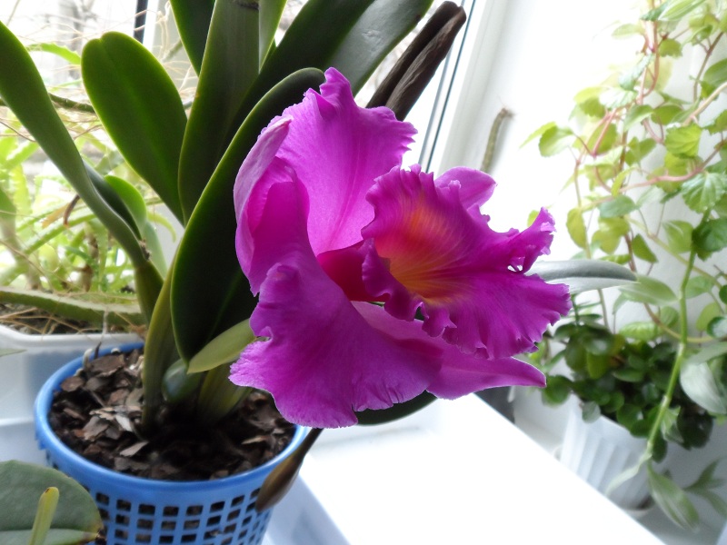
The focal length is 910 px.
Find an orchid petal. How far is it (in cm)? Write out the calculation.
Location: (325, 322)
Edge pixels: (260, 216), (363, 407)
Apparent span = √((363 − 260)² + (407 − 216)²) = 217 px
Physical span ≈ 7.9 cm
Depth = focal length × physical span ÷ apparent span = 910 × 7.9 ÷ 217 = 33.1 cm
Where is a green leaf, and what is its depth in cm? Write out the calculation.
Location: (220, 235)
Edge pixels: (182, 355), (299, 72)
Apparent span = √((299 − 182)² + (355 − 72)²) = 306 px
Physical span ≈ 14.4 cm
Depth = focal length × physical span ÷ apparent span = 910 × 14.4 ÷ 306 = 42.8 cm
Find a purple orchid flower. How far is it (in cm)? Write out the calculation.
Location: (378, 268)
Edge pixels: (253, 148), (542, 385)
Apparent span = √((542 − 253)² + (385 − 148)²) = 374 px
Physical span ≈ 14.8 cm
Depth = focal length × physical span ÷ apparent span = 910 × 14.8 ÷ 374 = 36.0 cm
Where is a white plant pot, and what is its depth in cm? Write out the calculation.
Location: (604, 457)
Edge pixels: (568, 417), (644, 501)
Apparent span = √((644 − 568)² + (501 − 417)²) = 113 px
Physical span ≈ 10.4 cm
Depth = focal length × physical span ÷ apparent span = 910 × 10.4 ÷ 113 = 83.8 cm
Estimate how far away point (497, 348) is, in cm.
36.3
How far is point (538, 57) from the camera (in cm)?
94.8
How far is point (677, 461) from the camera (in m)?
0.856
